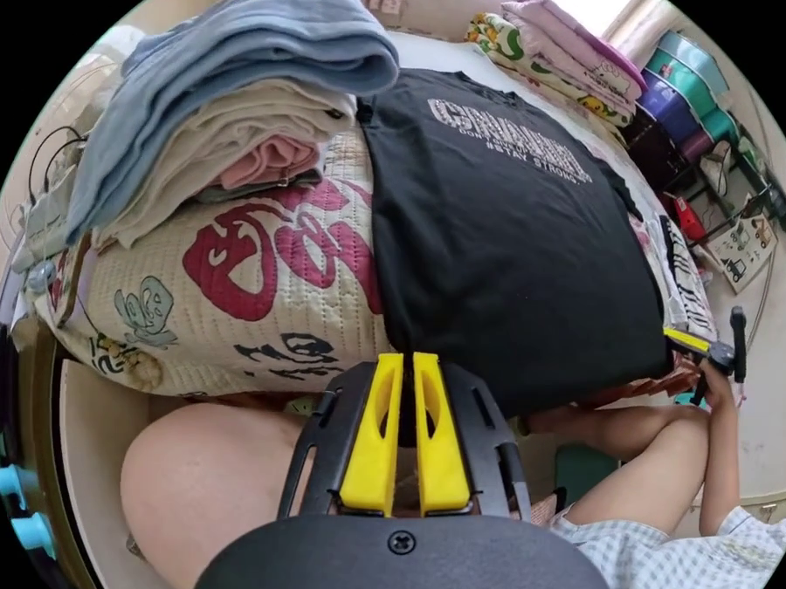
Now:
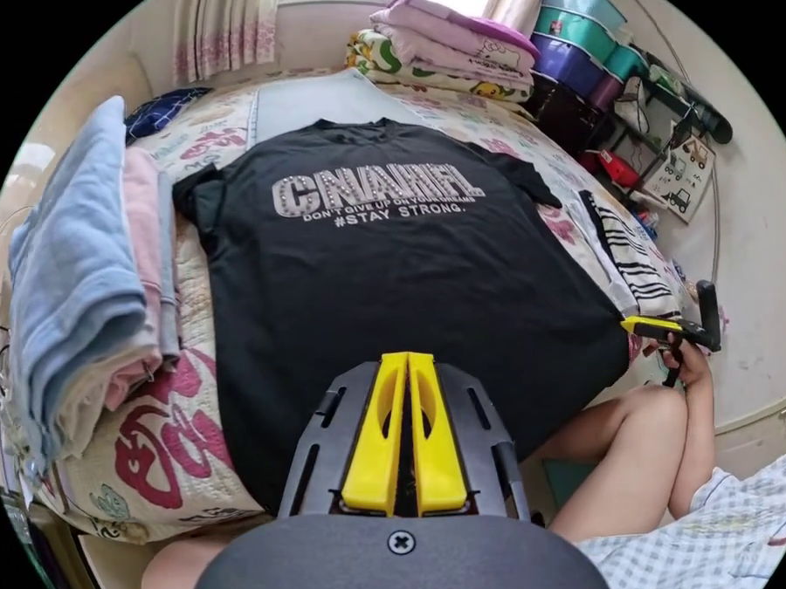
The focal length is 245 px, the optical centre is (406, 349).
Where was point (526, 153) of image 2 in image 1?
[619, 169]
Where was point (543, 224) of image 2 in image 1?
[630, 226]
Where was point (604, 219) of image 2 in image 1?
[675, 244]
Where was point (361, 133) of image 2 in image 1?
[495, 96]
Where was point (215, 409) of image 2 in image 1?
[362, 225]
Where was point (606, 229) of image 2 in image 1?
[675, 252]
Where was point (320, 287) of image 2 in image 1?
[478, 179]
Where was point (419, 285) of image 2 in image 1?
[550, 215]
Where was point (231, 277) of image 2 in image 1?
[387, 145]
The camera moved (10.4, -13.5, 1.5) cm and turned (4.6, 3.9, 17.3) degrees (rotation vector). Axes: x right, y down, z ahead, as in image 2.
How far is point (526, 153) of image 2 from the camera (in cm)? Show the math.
Same point in image 1: (619, 169)
Lens distortion: too large to triangulate
Depth ≈ 63.2 cm
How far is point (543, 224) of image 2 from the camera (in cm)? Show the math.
Same point in image 1: (630, 226)
Lens distortion: too large to triangulate
Depth ≈ 42.2 cm
